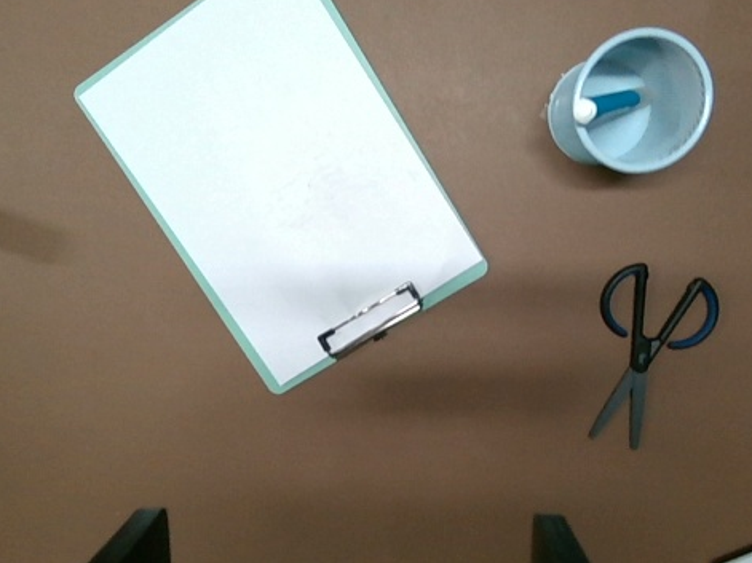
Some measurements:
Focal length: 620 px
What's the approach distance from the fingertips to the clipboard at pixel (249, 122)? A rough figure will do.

37 centimetres

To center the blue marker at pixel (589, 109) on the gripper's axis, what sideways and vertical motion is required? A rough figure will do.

right: 13 centimetres / up: 15 centimetres

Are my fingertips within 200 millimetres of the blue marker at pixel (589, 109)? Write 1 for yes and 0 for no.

0

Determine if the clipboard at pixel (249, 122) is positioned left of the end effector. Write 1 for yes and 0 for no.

1

